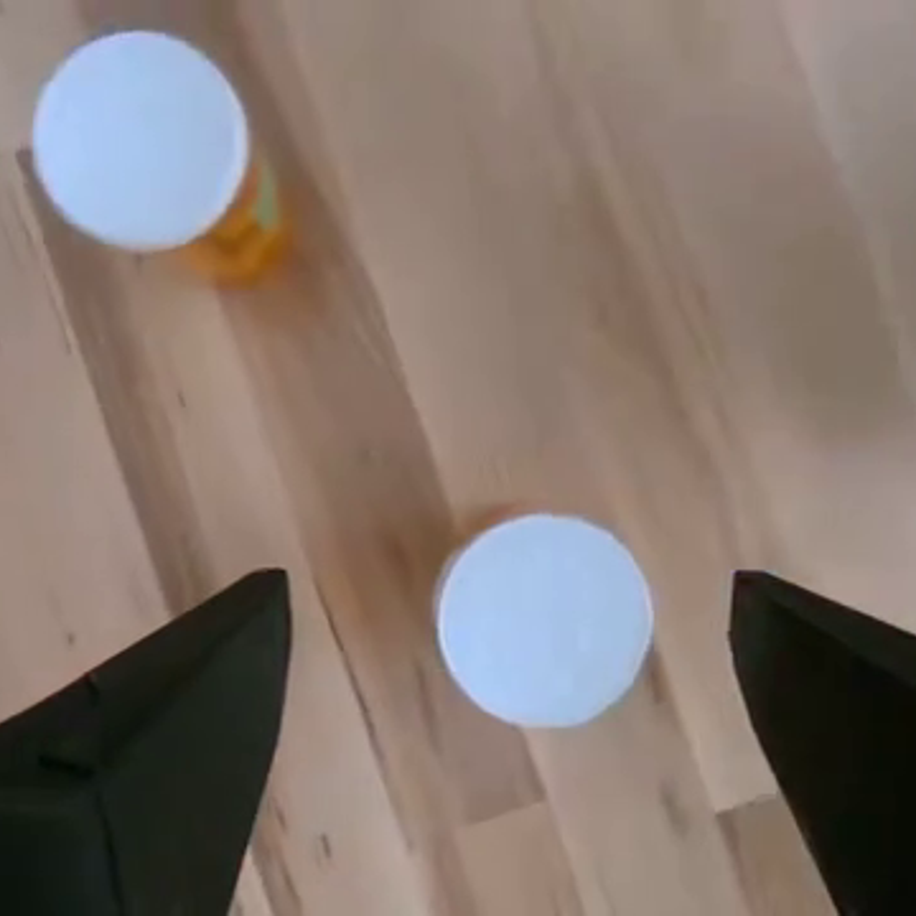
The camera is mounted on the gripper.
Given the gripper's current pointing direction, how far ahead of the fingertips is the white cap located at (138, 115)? 3.6in
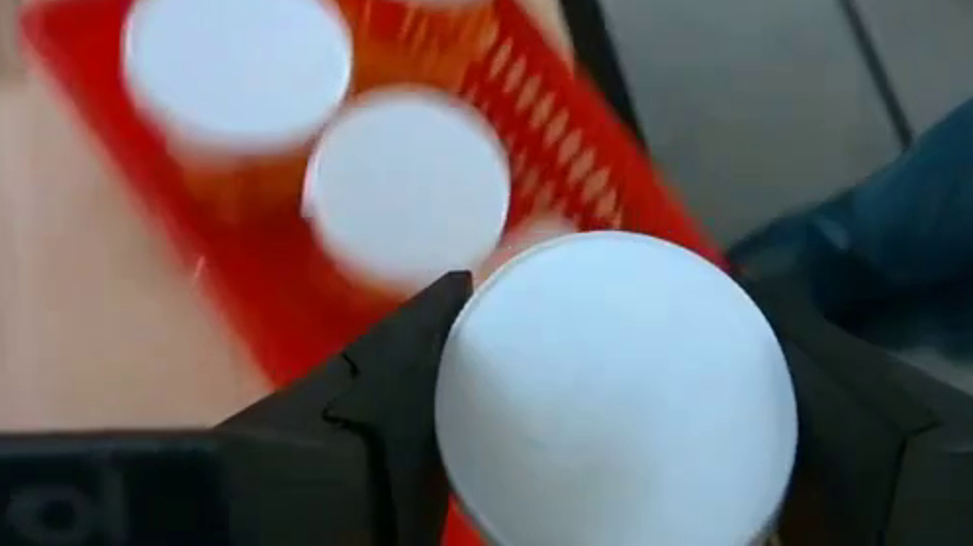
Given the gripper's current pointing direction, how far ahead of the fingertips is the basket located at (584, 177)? 3.2in
